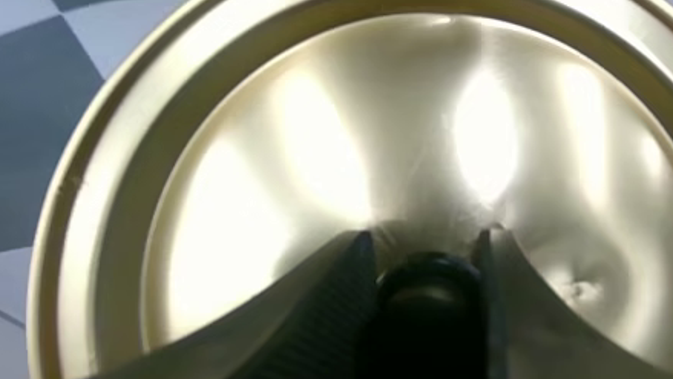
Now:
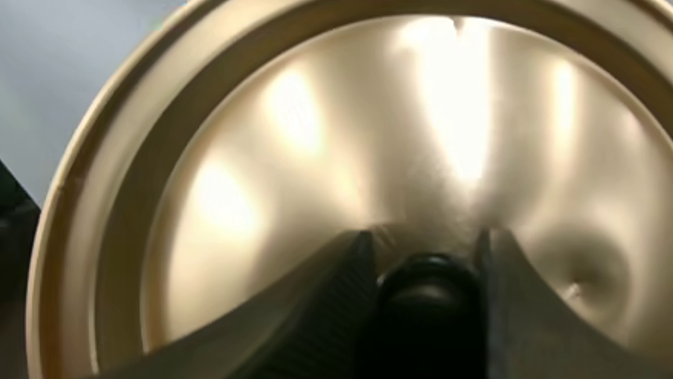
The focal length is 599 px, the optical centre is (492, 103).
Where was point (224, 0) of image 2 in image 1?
moved
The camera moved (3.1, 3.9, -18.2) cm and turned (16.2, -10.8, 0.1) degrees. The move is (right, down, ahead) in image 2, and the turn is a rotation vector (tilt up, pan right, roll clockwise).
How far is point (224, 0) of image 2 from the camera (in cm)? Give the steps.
In image 1: it moved, so can't triangulate
Depth by eye: about 14.2 cm
